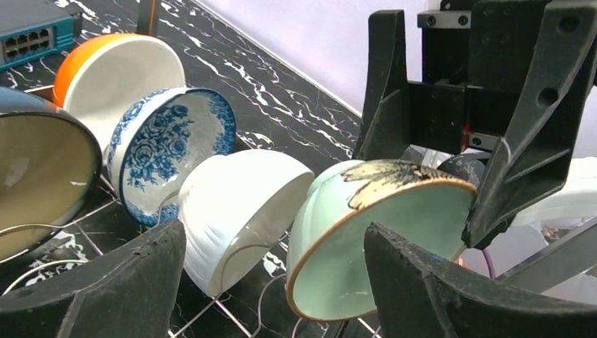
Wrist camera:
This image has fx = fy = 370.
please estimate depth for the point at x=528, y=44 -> 20.1 cm.
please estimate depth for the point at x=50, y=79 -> 40.7 cm.
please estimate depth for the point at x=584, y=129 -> 59.5 cm.
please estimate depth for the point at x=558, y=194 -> 37.8 cm.
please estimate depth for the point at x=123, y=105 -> 32.5 cm.
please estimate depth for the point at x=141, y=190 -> 30.2 cm.
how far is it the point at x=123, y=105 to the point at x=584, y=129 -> 66.8 cm.
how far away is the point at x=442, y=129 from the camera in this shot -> 25.8 cm.
